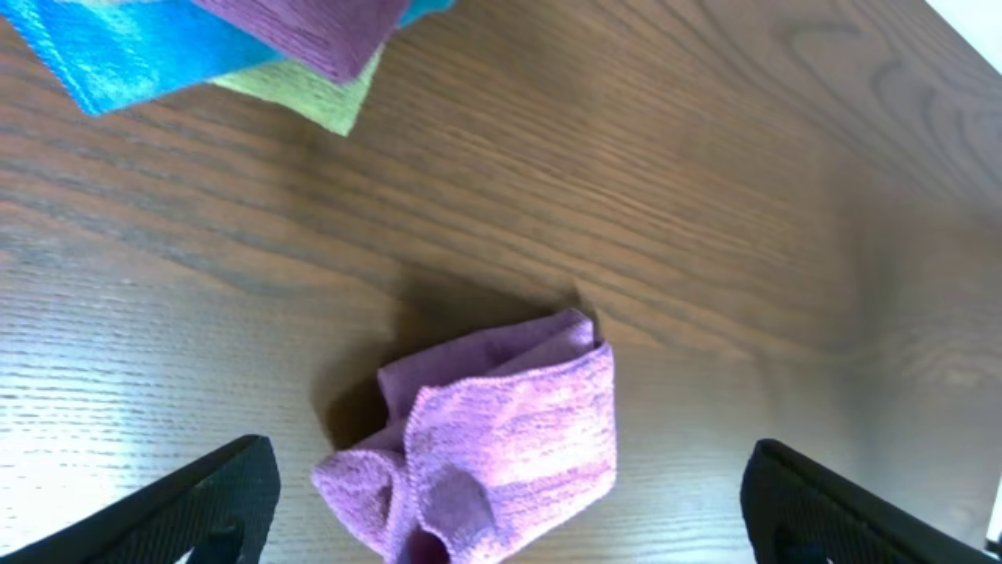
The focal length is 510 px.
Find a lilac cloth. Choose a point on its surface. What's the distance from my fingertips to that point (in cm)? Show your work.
Where the fingertips would meet: pixel (499, 462), depth ≈ 9.5 cm
Lilac cloth: pixel (489, 461), depth ≈ 24.5 cm
Forward = object depth - fingertip depth = 24.5 - 9.5 = 15.0 cm
Right of the fingertips ≈ -0.7 cm
Down from the fingertips ≈ 5.3 cm
Total distance = sqrt(forward^2 + right^2 + down^2) = sqrt(15.0^2 + (-0.7)^2 + 5.3^2) = 15.9 cm
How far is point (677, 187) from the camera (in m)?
0.345
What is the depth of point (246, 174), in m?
0.220
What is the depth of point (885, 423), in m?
0.543
